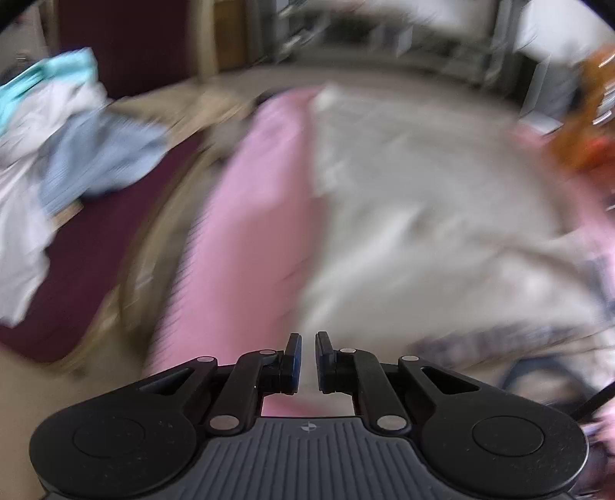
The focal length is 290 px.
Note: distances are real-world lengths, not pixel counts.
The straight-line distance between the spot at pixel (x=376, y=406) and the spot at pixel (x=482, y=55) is 2509 millimeters.
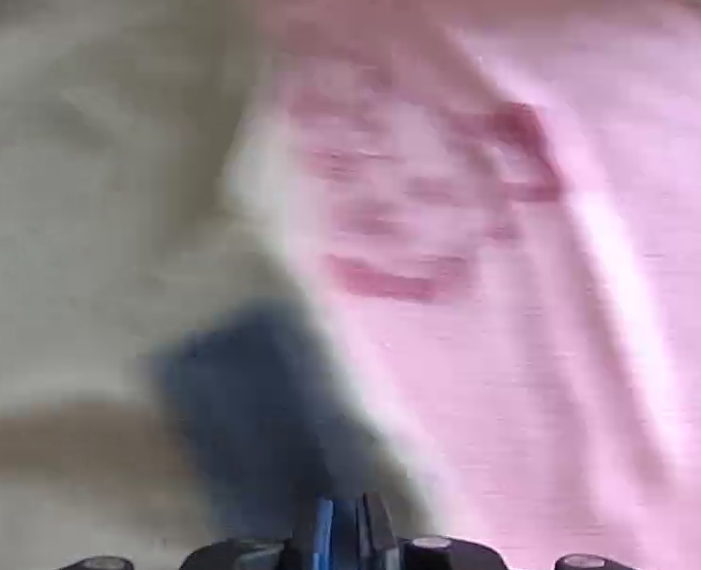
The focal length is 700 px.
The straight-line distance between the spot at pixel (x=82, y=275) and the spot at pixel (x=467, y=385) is 165 millimeters.
